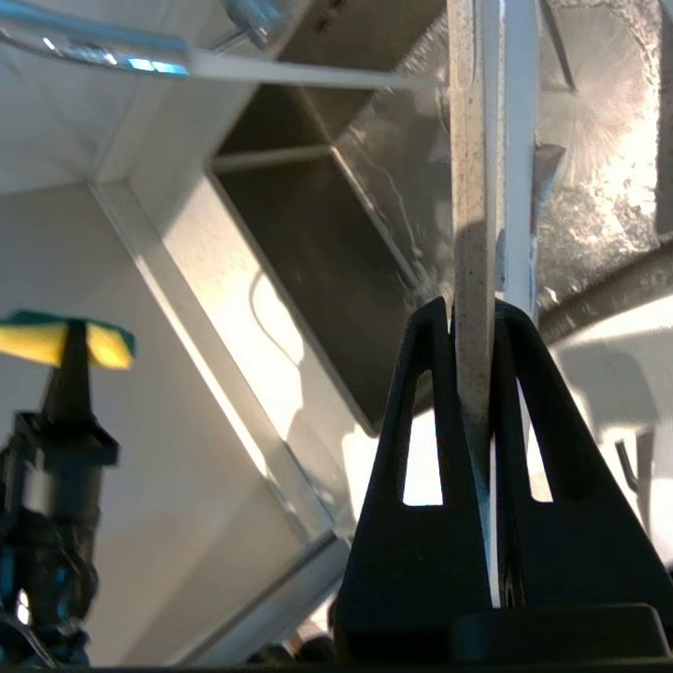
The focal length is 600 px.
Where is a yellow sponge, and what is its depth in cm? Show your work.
Pixel: (28, 335)
Opposite edges: (58, 365), (64, 316)
Span in the image = sqrt((64 - 58)**2 + (365 - 316)**2) = 49 px
Real span ~ 3.8 cm
Depth = focal length * real span / span in the image = 600 * 3.8 / 49 = 46.5 cm
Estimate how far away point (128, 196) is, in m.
0.885
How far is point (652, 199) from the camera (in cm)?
61.9
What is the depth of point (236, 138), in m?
0.742
